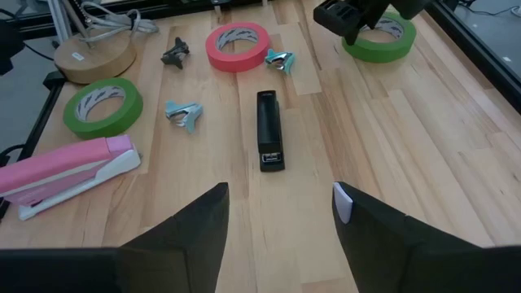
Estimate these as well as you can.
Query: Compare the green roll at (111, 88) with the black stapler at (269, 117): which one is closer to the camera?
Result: The black stapler, it seems.
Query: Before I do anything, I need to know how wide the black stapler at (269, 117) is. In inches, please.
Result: 1.1 inches wide.
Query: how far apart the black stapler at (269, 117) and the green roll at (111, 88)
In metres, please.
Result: About 0.296 metres, straight-line.
